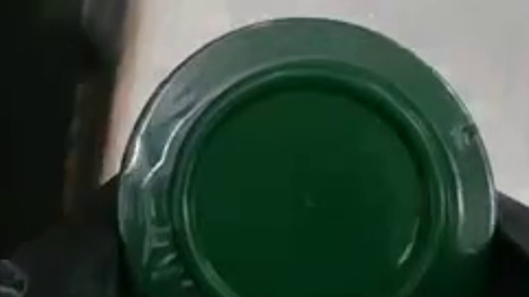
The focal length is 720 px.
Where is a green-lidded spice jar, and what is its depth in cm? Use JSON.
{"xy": [304, 207], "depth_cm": 8.4}
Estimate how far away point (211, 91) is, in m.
0.088
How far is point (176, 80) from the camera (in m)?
0.091
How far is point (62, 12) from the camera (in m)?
0.339
